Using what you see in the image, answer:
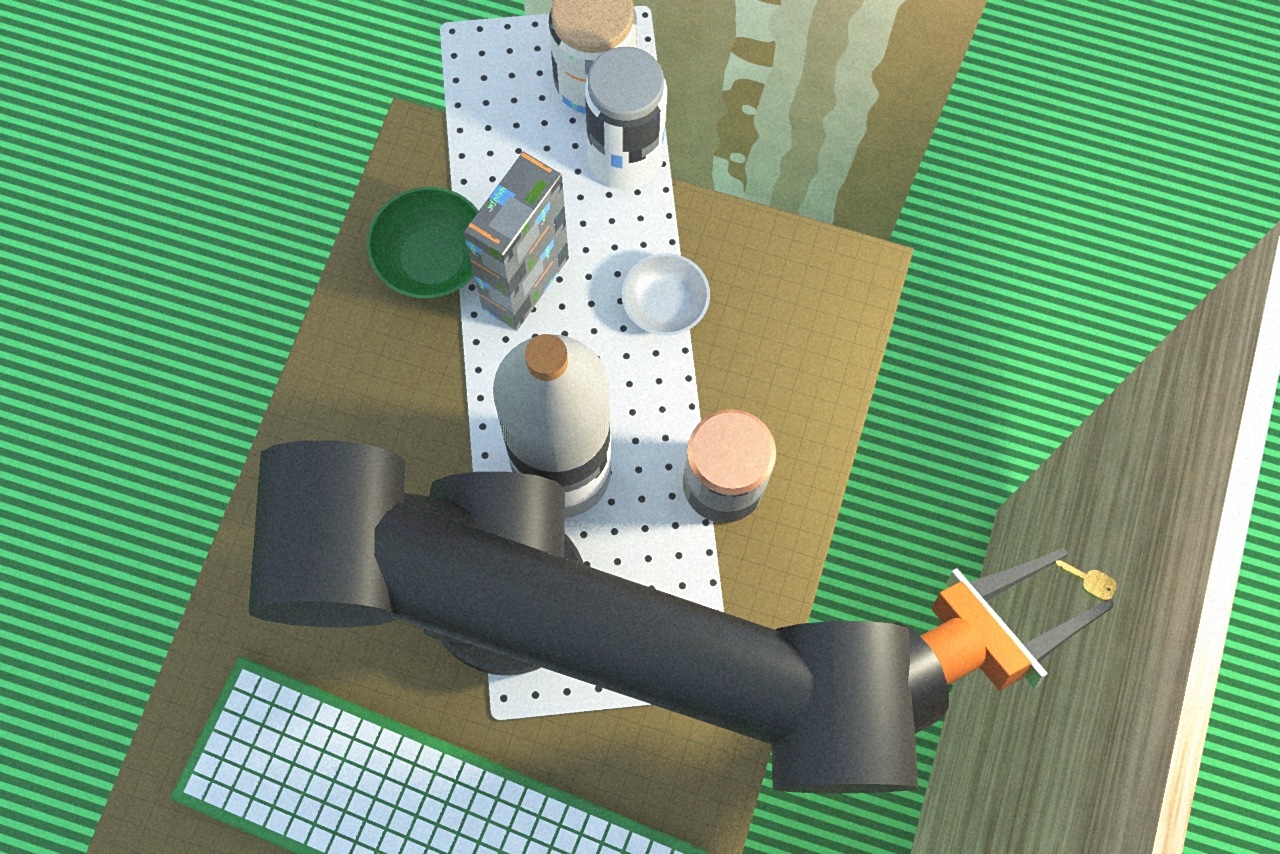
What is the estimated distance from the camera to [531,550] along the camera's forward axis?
111.9 centimetres

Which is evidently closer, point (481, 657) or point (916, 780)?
point (916, 780)

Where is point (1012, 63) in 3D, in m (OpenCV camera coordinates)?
(0.577, -0.563, 2.359)

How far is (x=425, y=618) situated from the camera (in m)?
1.097

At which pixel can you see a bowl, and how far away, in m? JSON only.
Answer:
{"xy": [422, 242], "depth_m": 1.435}

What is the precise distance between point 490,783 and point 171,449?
1.067 metres

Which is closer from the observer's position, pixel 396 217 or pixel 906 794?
pixel 396 217

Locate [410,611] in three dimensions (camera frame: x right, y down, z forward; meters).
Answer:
(-0.165, 0.133, 1.095)

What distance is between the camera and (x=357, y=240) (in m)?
1.443

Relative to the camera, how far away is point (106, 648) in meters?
2.077

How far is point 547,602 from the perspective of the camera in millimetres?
1092

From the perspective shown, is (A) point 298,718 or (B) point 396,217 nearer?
(A) point 298,718

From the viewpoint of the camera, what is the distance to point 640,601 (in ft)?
3.640

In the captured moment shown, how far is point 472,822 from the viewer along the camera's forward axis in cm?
127.1

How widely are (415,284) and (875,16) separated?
666 millimetres

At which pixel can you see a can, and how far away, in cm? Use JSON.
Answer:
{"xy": [728, 465], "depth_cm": 126.5}

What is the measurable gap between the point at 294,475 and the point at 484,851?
15.15 inches

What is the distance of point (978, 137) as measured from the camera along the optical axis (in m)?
2.321

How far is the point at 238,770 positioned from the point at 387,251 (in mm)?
485
